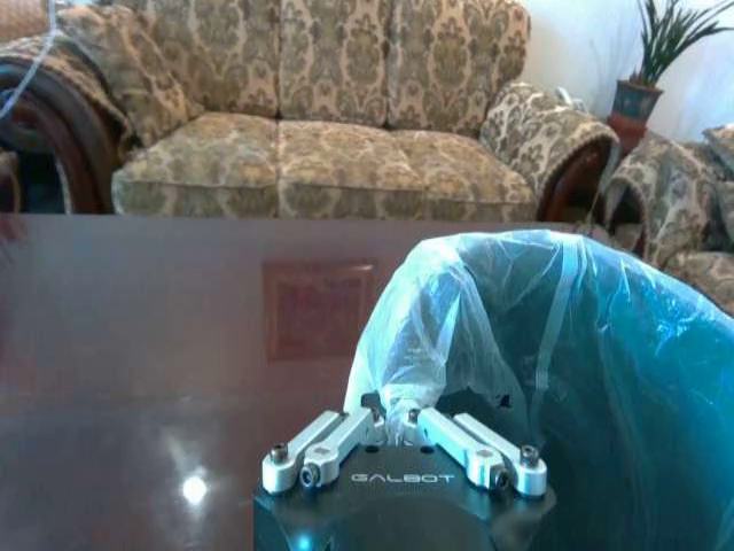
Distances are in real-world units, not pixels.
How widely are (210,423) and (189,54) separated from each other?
147.5cm

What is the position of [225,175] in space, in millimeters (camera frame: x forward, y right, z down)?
(1263, -498, -260)

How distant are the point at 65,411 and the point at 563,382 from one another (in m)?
0.609

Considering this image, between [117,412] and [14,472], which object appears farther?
[117,412]

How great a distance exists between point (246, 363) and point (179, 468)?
168 millimetres

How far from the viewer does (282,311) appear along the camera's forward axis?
0.721 meters

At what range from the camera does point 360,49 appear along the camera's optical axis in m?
1.760

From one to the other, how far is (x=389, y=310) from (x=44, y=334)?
646 millimetres

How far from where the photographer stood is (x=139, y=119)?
1264mm

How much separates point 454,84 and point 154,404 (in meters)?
1.756

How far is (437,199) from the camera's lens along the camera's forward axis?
4.715ft

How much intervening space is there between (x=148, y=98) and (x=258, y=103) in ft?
1.640

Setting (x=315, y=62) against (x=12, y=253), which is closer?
(x=12, y=253)

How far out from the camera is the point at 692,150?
4.620 feet

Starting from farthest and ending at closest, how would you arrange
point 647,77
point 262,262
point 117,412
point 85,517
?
point 647,77, point 262,262, point 117,412, point 85,517

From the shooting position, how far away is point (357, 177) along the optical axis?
136.2 cm

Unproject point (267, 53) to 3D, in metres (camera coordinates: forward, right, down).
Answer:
(1.670, -0.469, -0.754)

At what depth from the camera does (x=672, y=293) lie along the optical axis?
0.243 m

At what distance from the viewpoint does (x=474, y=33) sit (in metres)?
1.845

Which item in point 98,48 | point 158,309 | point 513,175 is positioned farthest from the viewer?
point 513,175

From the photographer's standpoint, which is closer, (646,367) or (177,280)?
(646,367)

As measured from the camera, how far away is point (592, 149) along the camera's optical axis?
153.6cm

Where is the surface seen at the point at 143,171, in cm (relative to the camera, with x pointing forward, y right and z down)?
(120.9, -74.5, -25.8)
